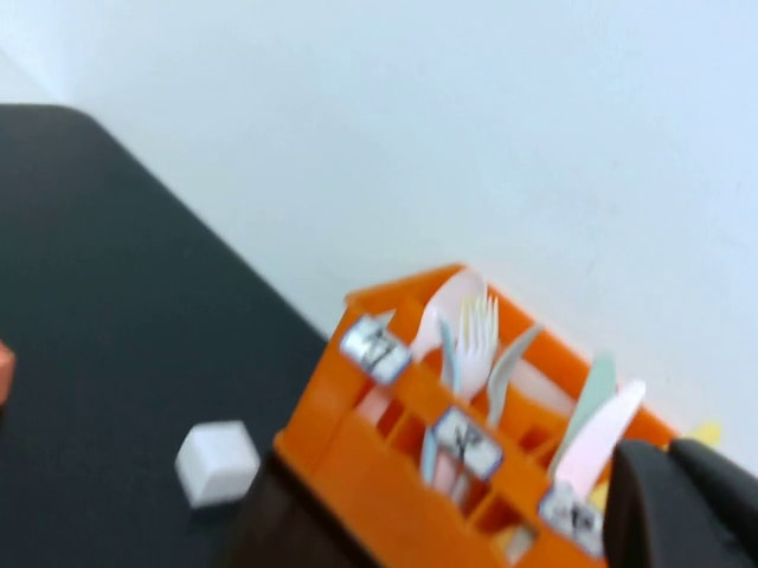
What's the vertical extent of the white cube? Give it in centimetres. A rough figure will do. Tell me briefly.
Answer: The white cube rises 3cm from the table.
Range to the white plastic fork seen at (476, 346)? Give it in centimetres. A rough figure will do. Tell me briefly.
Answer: Along the camera's viewing axis, the white plastic fork seen at (476, 346) is 40cm out.
